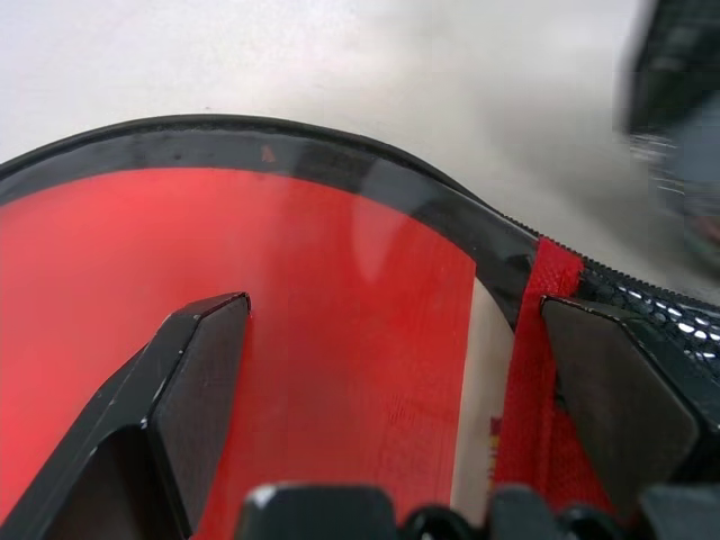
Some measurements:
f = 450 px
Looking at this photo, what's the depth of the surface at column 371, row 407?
9.9cm
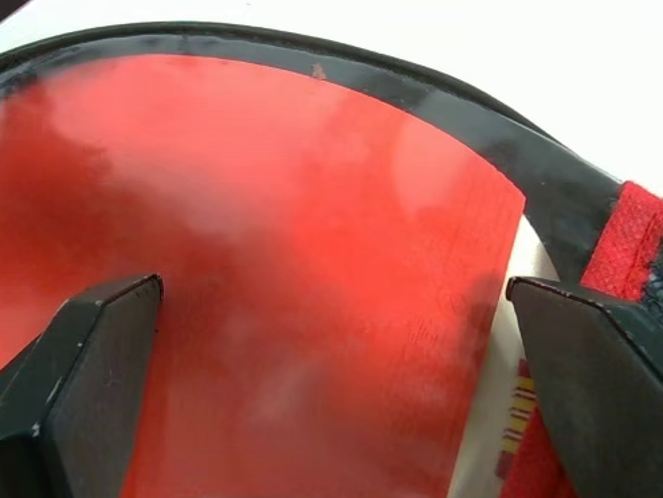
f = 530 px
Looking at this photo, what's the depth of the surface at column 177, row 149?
12.5cm
